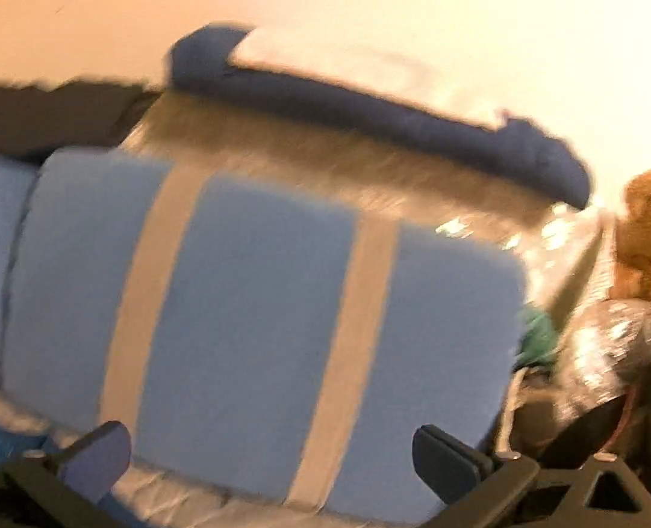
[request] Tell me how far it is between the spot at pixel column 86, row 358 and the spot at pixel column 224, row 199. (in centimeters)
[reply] approximately 21.6 cm
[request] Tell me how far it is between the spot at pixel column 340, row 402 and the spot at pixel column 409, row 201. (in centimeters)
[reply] approximately 26.2 cm
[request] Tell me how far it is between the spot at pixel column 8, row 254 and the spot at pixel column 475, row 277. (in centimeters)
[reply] approximately 52.5 cm
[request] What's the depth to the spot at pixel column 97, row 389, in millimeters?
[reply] approximately 403 mm
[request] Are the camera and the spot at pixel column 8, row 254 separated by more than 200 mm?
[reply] yes
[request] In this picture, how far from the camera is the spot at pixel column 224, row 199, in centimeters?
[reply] approximately 43.8 cm
